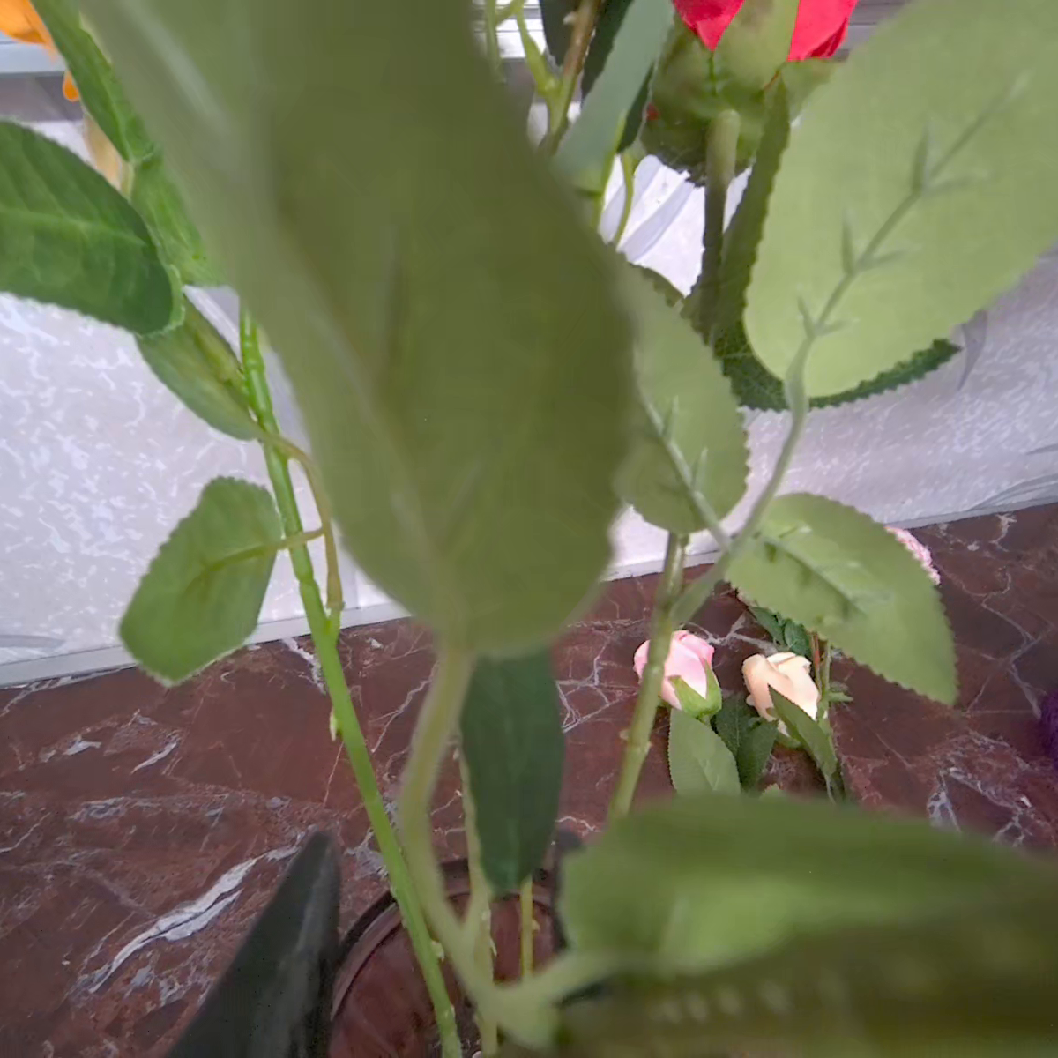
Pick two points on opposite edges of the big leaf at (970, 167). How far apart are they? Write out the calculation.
True size ≈ 4.2 cm
Opposite edges: (851, 58), (1052, 242)
Size in pixels = sqrt((1052 - 851)^2 + (242 - 58)^2) = 273 px
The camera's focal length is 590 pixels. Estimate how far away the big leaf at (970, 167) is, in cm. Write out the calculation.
Depth = focal length * true size / size in pixels = 590 * 4.2 / 273 = 9.1 cm
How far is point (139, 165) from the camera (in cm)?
12.2
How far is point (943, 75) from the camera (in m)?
0.08
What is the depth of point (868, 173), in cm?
9.1
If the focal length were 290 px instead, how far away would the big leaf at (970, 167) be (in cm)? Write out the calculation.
Depth = focal length * true size / size in pixels = 290 * 4.2 / 273 = 4.5 cm
